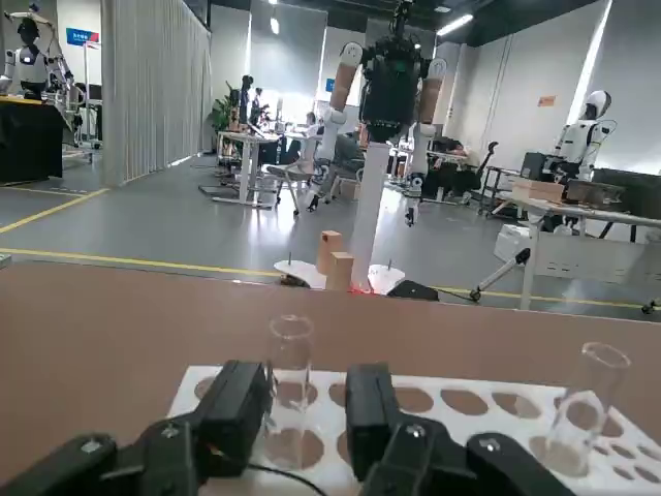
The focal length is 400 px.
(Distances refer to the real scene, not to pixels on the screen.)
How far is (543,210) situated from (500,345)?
1.872m

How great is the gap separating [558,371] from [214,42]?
7.335 metres

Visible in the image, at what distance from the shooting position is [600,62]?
5.074m

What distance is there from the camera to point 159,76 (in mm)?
5327

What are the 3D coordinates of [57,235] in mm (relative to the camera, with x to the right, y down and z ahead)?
(-1922, -119, 2753)

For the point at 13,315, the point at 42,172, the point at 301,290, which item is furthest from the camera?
the point at 42,172

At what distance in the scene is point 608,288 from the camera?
3363 mm

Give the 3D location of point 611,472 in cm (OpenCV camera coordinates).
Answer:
(11.4, 9.1, 16.3)

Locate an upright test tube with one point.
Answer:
[289,381]

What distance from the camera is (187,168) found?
6238 mm

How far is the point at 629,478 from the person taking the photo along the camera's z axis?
162 millimetres

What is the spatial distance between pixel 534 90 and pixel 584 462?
6779 millimetres

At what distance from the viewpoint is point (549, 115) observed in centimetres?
561.1

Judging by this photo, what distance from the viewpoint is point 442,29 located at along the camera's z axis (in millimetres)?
6359

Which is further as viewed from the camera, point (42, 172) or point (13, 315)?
point (42, 172)

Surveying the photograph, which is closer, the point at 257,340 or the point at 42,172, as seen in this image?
the point at 257,340

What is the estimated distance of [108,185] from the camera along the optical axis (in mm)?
4371

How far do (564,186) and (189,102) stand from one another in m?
6.307
